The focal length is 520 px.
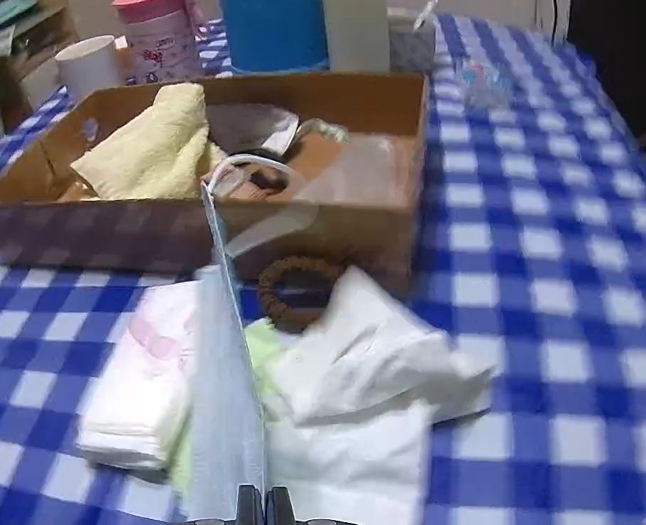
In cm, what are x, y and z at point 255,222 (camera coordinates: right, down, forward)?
(-4.0, -2.5, 31.6)

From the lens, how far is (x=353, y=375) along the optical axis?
25.0cm

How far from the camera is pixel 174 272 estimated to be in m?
0.362

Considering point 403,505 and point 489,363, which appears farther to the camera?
point 489,363

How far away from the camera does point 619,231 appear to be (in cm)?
38.3

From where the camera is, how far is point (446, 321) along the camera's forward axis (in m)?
0.318

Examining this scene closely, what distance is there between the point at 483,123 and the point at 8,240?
0.455 meters

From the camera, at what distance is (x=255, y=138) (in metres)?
0.465

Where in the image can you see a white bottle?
(353,1)

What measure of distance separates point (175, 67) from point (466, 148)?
0.363m

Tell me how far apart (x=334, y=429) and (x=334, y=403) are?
13 millimetres

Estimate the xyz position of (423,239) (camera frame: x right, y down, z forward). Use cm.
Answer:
(7.2, -1.8, 37.8)

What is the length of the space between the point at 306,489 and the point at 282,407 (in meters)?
0.046

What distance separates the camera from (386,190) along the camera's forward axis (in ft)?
1.263

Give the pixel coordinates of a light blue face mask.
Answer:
(227, 378)

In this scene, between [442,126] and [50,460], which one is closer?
[50,460]

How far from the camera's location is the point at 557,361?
291 millimetres

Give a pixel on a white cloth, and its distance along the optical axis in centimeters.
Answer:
[369,393], 24.8 centimeters

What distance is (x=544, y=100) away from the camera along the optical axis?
570 mm

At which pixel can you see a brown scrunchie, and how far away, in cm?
[298,300], 31.9 cm

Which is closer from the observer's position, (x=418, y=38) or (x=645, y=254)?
(x=645, y=254)
